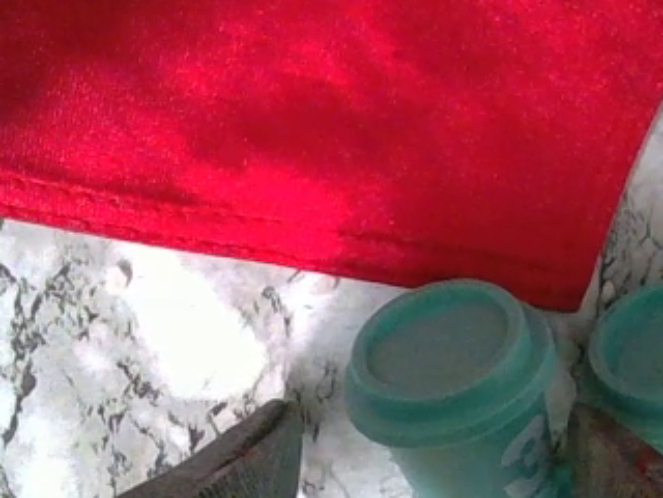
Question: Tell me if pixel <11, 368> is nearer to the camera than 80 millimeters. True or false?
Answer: false

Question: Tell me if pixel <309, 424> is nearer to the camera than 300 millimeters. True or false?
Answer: true

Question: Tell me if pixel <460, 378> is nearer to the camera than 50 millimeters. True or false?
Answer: false

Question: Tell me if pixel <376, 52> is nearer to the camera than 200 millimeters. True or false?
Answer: true

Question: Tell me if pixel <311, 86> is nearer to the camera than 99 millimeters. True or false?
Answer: false

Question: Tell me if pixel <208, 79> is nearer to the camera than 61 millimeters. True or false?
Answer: false

